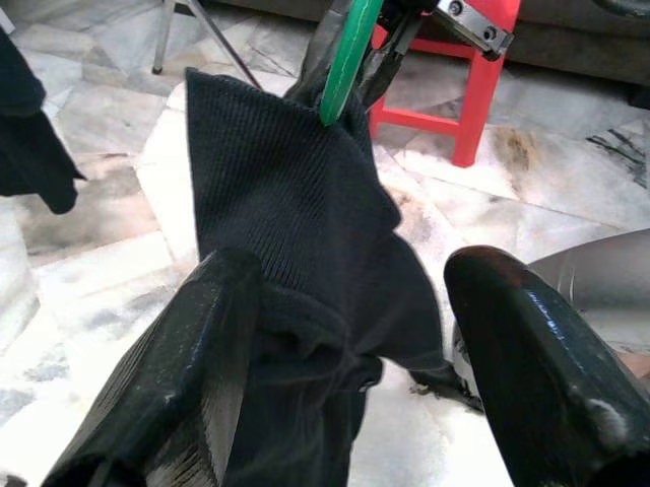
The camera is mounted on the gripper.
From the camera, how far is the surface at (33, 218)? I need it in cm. 102.9
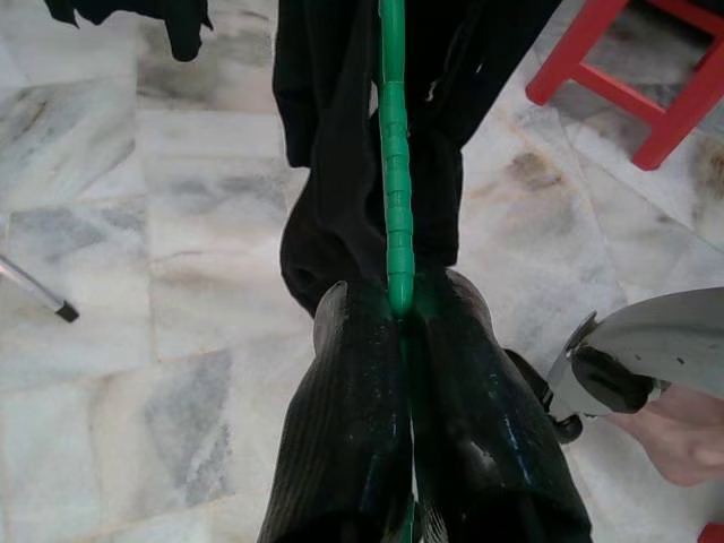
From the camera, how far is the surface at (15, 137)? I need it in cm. 95.1
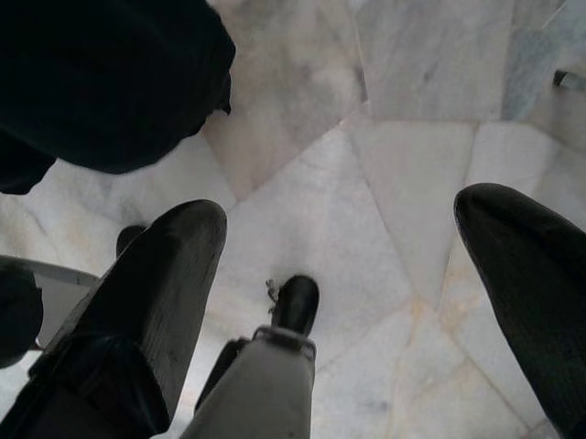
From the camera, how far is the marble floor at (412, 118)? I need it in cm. 64.3
